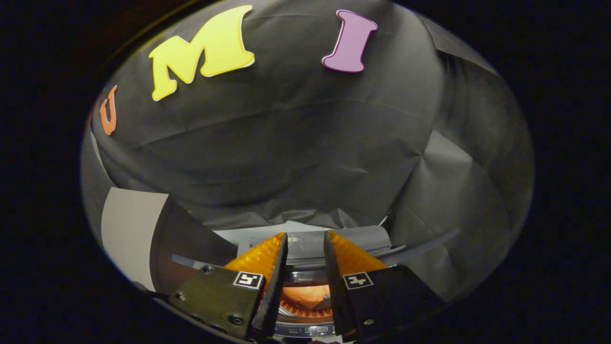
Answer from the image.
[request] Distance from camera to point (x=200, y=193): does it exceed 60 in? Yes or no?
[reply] no
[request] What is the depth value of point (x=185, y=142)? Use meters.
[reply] 0.419
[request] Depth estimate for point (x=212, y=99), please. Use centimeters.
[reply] 32.7
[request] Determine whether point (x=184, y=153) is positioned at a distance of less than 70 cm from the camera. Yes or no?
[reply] yes
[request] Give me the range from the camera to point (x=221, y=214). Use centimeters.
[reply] 78.7
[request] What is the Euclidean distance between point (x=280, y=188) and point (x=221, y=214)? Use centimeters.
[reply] 44.4
